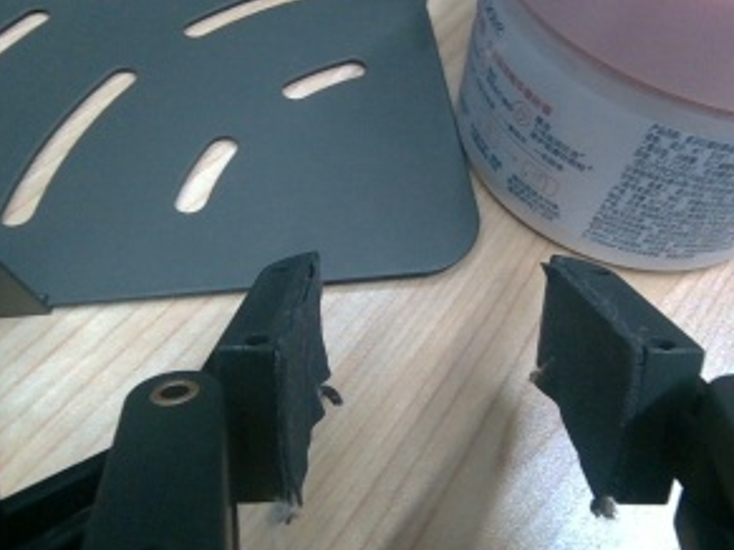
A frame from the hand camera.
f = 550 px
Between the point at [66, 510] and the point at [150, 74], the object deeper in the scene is the point at [150, 74].
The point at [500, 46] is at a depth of 11cm.
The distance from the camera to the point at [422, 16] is 17cm.
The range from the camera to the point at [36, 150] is 15cm.
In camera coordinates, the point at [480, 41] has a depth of 12cm.
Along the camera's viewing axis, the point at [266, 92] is 16cm out.
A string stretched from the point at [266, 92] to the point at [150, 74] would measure 3cm.
